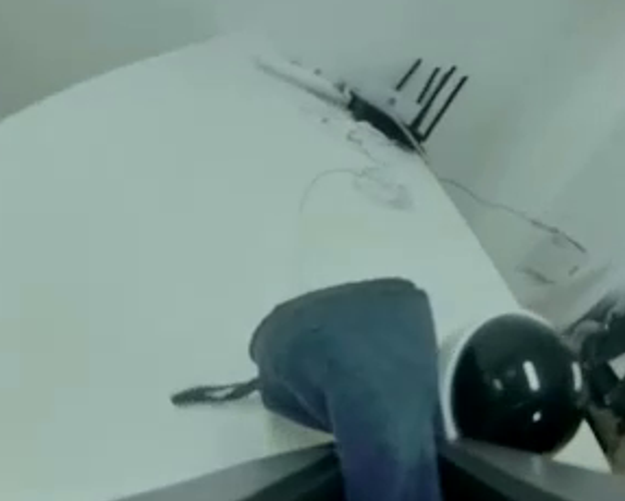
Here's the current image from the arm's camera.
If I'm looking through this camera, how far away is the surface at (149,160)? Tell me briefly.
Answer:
It's about 280 mm away.
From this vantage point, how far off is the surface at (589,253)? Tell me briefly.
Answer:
It's roughly 1059 mm from the lens.
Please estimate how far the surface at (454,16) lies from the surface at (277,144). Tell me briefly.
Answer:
Best guess: 756 mm.
